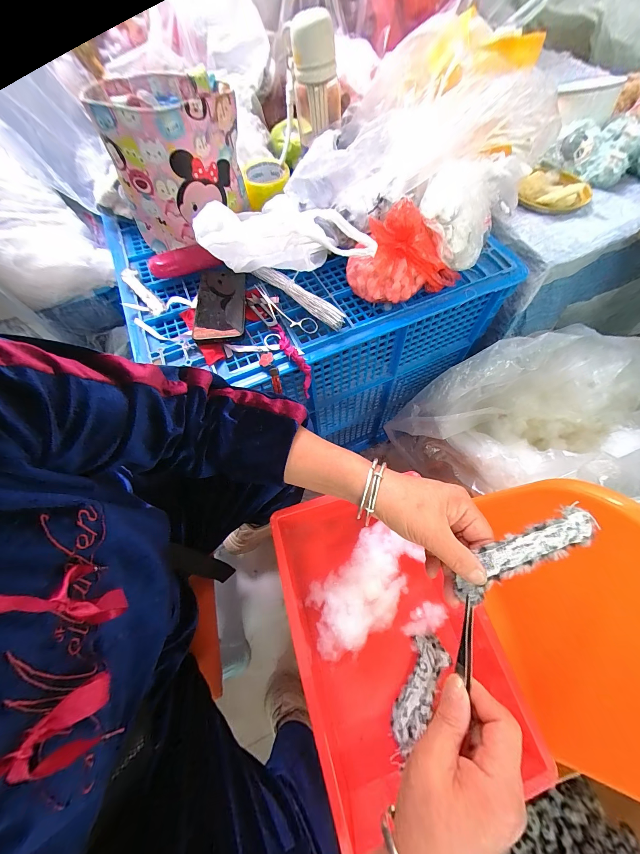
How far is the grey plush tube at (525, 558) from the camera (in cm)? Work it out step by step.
Endpoints: (454, 590), (592, 515)
Actual size ≈ 13.5 cm
Apparent size = sqrt((592 - 454)^2 + (590 - 515)^2) = 157 px
Focal length ≈ 290 px
Distance = focal length * actual size / apparent size = 290 * 13.5 / 157 = 24.9 cm
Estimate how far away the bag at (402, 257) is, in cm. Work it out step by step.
Endpoints: (347, 282), (439, 235)
Actual size ≈ 15.6 cm
Apparent size = sqrt((439 - 347)^2 + (282 - 235)^2) = 103 px
Distance = focal length * actual size / apparent size = 290 * 15.6 / 103 = 43.9 cm
